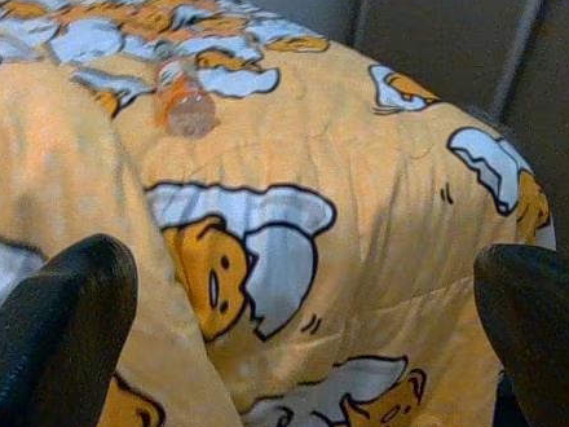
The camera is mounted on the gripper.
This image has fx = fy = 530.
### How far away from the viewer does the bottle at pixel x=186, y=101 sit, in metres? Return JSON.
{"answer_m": 0.547}

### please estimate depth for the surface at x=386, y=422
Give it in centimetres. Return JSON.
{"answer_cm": 66.6}

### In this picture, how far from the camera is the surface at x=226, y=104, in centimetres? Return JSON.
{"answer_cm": 60.4}

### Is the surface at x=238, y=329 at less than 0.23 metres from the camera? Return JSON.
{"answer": false}

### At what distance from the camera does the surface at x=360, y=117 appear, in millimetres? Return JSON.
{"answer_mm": 636}

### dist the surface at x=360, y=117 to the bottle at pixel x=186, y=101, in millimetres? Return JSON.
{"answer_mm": 213}

